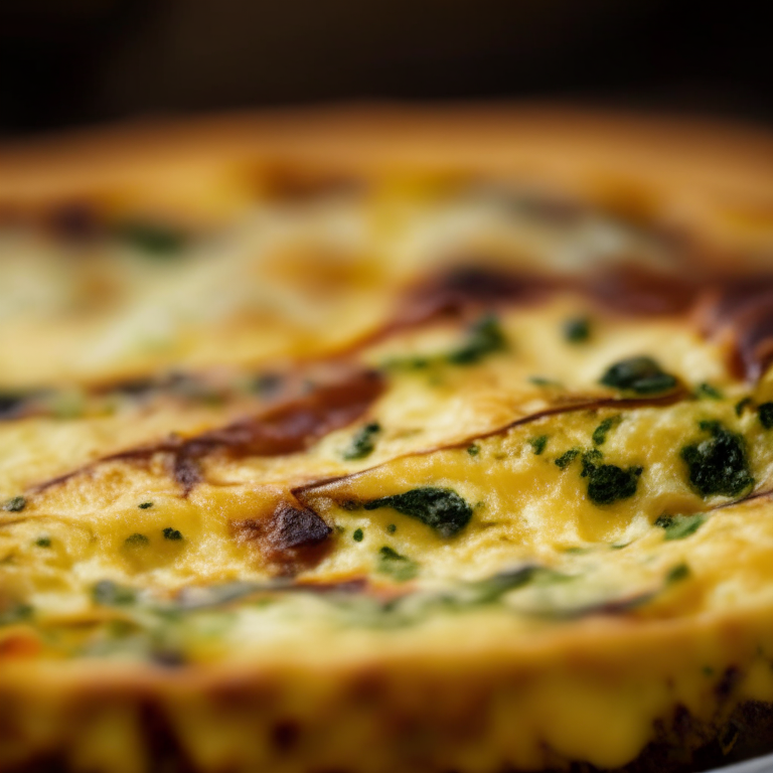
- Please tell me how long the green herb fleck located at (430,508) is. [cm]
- The real-world length of the green herb fleck located at (430,508) comes to approximately 1.2 centimeters.
